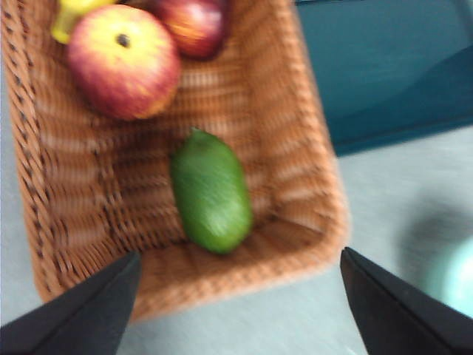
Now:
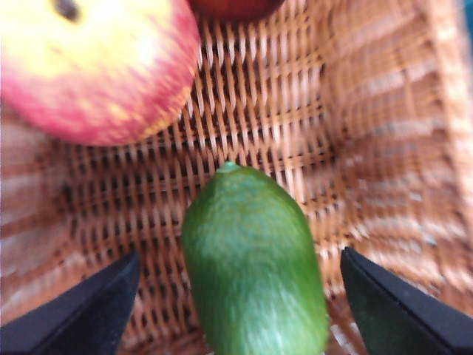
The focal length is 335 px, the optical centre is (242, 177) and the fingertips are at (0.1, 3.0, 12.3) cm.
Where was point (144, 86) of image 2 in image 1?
[156, 79]
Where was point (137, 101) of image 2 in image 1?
[153, 87]
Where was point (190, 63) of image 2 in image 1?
[178, 73]
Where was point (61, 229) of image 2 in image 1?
[92, 175]
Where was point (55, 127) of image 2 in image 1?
[110, 98]
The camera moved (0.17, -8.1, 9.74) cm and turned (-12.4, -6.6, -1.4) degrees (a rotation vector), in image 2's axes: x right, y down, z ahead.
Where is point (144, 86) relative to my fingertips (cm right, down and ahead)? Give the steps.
Match in image 1: (156, 79)
Lens distortion: small
Without the rotation = (156, 79) rotated by (12.4, 6.6, 1.4) degrees = (194, -5)
Parallax in y = -5 - 86 = -91 px
Pixels from centre = -5 - 177 = -182 px
Depth = (focal length * move down - pixels from centre * move ahead) / parallax = (335 * (-8.1) - (-182) * 9.74) / (-91) = (-2713.5 - (-1772.68)) / (-91) = -940.82 / (-91) = 10.3 cm
Right of the camera = (x - centre x) * depth / focal length = (144 - 242) * 10.3 / 335 = -3.0 cm
Down from the camera = (y - centre y) * depth / focal length = (86 - 177) * 10.3 / 335 = -2.8 cm
From the fingertips = (right, down, depth) - fingertips = (-3.0, -2.8, 10.3) - (0.1, 3.0, 12.3) = (-3.1, -5.8, -2.0) cm
Is that point where the fingertips would close? no
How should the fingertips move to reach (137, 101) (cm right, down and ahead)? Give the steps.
Match in image 1: (153, 87)
Lens distortion: small
Without the rotation = (153, 87) rotated by (12.4, 6.6, 1.4) degrees = (191, 5)
Parallax in y = 5 - 101 = -96 px
Pixels from centre = 5 - 177 = -172 px
Depth = (focal length * move down - pixels from centre * move ahead) / parallax = (335 * (-8.1) - (-172) * 9.74) / (-96) = (-2713.5 - (-1675.28)) / (-96) = -1038.22 / (-96) = 10.8 cm
Right of the camera = (x - centre x) * depth / focal length = (137 - 242) * 10.8 / 335 = -3.4 cm
Down from the camera = (y - centre y) * depth / focal length = (101 - 177) * 10.8 / 335 = -2.5 cm
From the fingertips = (right, down, depth) - fingertips = (-3.4, -2.5, 10.8) - (0.1, 3.0, 12.3) = (-3.5, -5.5, -1.5) cm
Is that point where the fingertips would close? no
